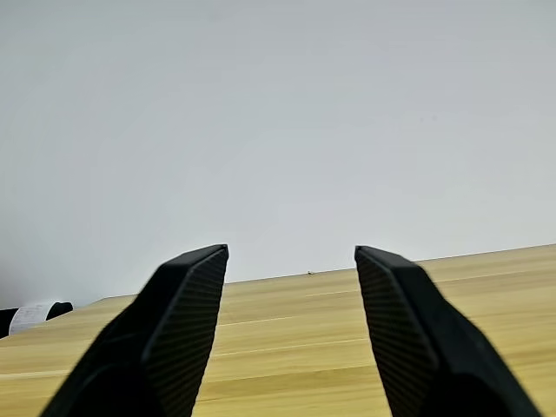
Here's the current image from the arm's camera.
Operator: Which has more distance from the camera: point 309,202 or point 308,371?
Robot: point 309,202
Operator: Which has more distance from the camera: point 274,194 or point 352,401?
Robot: point 274,194
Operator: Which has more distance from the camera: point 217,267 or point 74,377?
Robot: point 217,267
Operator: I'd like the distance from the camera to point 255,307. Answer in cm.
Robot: 55.0 centimetres
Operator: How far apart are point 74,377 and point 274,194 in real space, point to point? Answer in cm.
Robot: 71.2 centimetres
